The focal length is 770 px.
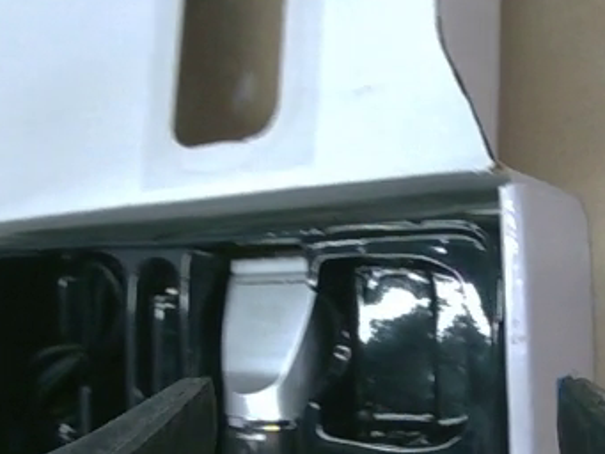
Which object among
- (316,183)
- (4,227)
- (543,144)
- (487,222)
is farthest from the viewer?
(4,227)

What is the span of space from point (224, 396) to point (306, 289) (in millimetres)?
47

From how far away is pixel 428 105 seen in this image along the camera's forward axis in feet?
0.67

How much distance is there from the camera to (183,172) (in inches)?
10.10

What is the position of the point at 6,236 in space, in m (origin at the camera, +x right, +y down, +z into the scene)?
(-0.117, 0.004, 0.323)

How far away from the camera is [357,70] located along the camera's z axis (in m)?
0.22

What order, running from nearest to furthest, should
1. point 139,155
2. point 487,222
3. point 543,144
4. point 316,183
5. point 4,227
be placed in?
point 487,222 → point 316,183 → point 543,144 → point 139,155 → point 4,227

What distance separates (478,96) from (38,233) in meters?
0.19

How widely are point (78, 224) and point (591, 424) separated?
22.8 centimetres

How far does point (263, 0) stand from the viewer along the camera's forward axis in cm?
32.0

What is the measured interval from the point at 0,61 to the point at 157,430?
26.2 centimetres

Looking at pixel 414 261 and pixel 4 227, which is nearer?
pixel 414 261

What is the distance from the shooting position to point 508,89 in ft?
0.83

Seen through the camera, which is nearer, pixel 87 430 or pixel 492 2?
pixel 492 2

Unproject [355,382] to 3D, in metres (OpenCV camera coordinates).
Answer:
(0.016, 0.046, 0.225)

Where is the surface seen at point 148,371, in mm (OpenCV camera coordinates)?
(-53, 51, 275)

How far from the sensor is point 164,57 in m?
0.27

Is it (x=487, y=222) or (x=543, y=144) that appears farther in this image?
(x=543, y=144)

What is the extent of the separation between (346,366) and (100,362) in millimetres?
107

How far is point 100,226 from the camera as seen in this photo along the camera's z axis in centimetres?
29.5

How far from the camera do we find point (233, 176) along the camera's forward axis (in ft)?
0.80

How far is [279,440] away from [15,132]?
167 mm

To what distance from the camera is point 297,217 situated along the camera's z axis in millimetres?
242
